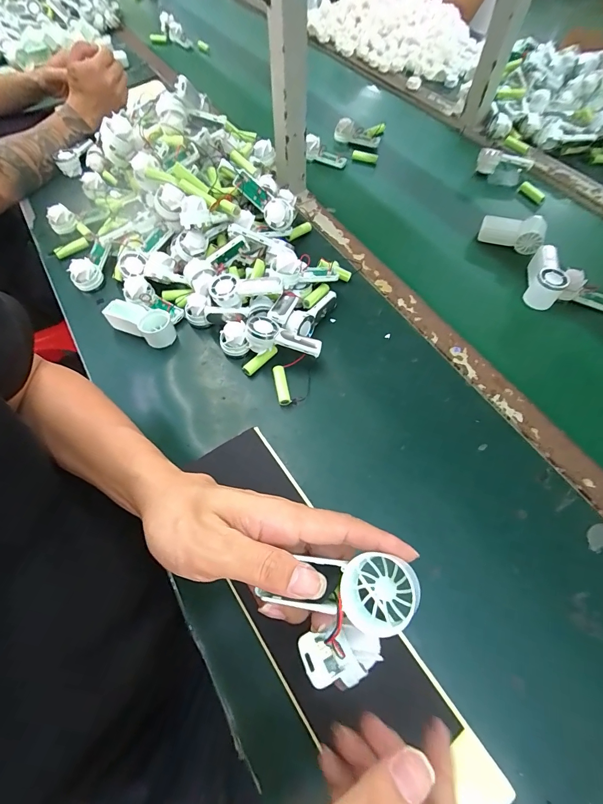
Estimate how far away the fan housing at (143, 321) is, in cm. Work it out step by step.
Edges: (107, 305), (176, 339)
Physical size ~ 10.3 cm
Apparent size = sqrt((176 - 107)**2 + (339 - 305)**2) = 77 px
Focal length ~ 360 px
Distance from the camera = focal length * physical size / apparent size = 360 * 10.3 / 77 = 48.2 cm
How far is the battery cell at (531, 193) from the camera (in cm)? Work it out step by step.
Edges: (520, 184), (543, 202)
Physical size ~ 5.0 cm
Apparent size = sqrt((543 - 520)**2 + (202 - 184)**2) = 29 px
Distance from the camera = focal length * physical size / apparent size = 360 * 5.0 / 29 = 62.1 cm
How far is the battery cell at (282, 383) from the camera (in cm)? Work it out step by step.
Edges: (277, 365), (286, 406)
Physical size ~ 5.2 cm
Apparent size = sqrt((286 - 277)**2 + (406 - 365)**2) = 42 px
Distance from the camera = focal length * physical size / apparent size = 360 * 5.2 / 42 = 44.6 cm
